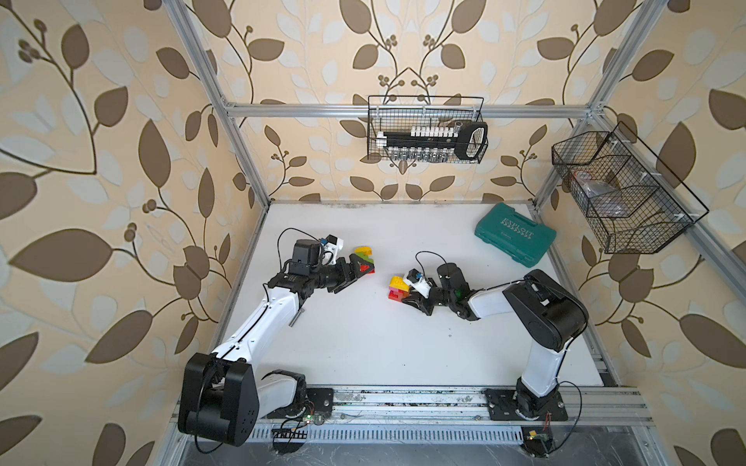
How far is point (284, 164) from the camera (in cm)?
112.2
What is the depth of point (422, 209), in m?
1.229
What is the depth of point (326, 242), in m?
0.776
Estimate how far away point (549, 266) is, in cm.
103.3
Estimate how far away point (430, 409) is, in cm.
75.0
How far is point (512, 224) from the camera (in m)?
1.086
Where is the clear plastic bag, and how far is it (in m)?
(590, 187), 0.739 m
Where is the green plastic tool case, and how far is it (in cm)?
(525, 240), 105.0 cm
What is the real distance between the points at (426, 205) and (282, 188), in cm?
61.5
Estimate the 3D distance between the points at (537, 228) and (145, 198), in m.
1.209
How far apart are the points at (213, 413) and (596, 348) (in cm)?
103.4
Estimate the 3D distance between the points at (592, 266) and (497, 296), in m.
0.572
